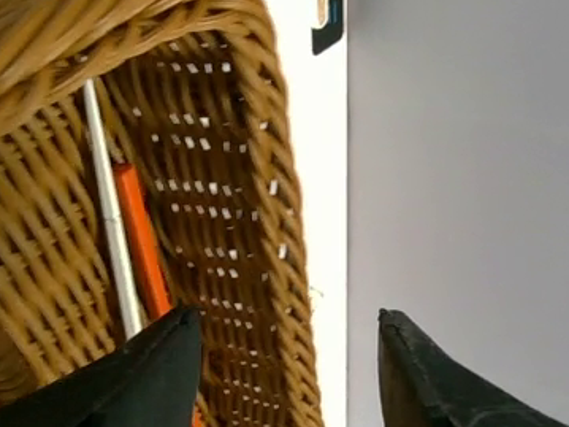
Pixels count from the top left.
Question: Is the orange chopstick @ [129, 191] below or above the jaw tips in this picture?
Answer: above

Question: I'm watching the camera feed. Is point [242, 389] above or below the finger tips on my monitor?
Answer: below

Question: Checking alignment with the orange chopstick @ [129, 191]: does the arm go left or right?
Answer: left

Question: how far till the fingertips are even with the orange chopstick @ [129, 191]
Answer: 6.0 centimetres

